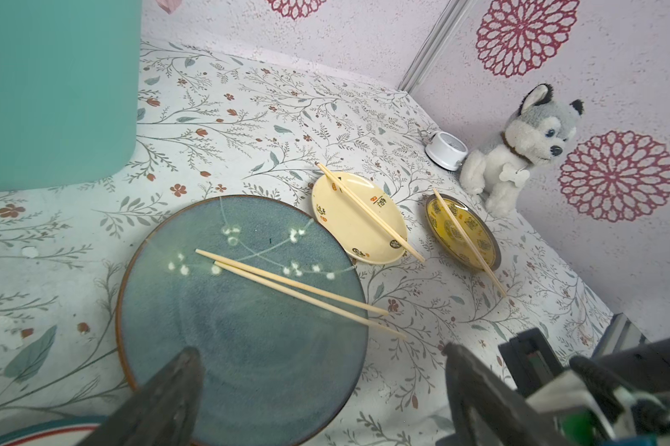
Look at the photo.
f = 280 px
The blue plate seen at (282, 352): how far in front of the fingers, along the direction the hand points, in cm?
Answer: Approx. 10 cm
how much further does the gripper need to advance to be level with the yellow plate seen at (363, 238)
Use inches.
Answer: Approx. 10 in
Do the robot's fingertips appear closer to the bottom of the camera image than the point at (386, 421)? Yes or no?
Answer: No
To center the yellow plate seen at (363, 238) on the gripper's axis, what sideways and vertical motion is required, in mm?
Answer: 42 mm to the right / 120 mm down
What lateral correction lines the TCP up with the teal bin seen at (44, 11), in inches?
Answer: 7 in to the left
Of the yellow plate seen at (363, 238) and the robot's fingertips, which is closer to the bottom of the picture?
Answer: The robot's fingertips
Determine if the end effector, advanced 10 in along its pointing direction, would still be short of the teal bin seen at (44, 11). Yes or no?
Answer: No
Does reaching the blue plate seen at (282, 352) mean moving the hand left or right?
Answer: Left
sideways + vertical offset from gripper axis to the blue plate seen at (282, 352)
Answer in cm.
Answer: 4 cm to the left / 13 cm down
